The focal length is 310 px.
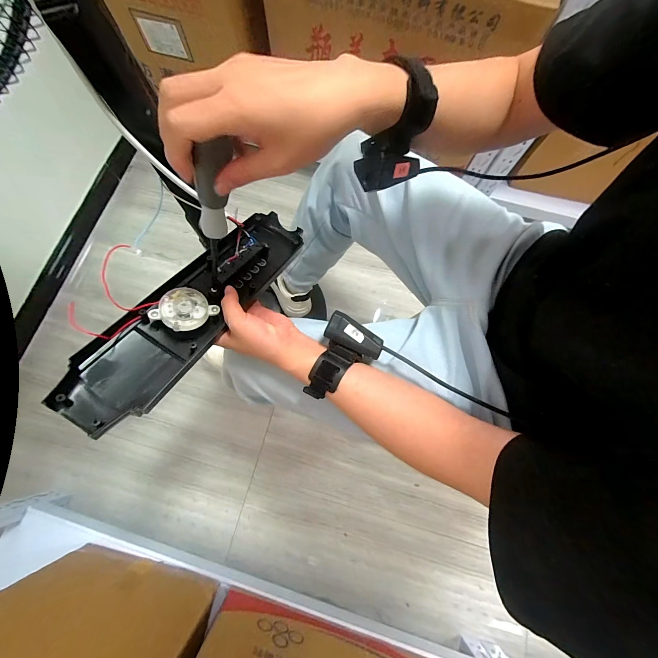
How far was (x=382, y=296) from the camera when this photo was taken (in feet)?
3.46

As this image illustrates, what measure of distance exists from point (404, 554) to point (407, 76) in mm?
1032

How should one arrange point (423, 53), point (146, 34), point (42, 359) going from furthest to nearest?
point (42, 359)
point (146, 34)
point (423, 53)

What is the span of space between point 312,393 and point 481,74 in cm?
35.8

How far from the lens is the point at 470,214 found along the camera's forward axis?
0.48 meters

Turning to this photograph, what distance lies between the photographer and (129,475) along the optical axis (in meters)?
0.90

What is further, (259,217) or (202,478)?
(202,478)

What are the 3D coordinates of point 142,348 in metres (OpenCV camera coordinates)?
(-0.214, 0.022, 0.355)

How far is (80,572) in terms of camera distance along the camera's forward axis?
60.2cm

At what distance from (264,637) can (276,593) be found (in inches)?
5.90

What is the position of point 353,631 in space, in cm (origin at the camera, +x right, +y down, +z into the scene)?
(5.4, 66.3, 67.5)

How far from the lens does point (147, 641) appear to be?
50.4 centimetres

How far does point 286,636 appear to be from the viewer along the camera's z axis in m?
0.59

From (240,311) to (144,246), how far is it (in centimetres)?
96.4

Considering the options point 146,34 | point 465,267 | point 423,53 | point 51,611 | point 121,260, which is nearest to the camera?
point 465,267

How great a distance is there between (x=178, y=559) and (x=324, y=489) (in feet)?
1.27

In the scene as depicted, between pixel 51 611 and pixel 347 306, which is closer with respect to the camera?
pixel 51 611

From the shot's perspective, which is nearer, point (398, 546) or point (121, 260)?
point (398, 546)

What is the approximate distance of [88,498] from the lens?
0.88 meters

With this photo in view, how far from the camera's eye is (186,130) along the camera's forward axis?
19.9 cm

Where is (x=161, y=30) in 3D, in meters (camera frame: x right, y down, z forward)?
(-0.436, -0.778, 0.803)

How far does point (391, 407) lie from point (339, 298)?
0.74 meters

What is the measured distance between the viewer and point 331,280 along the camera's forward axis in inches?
41.71
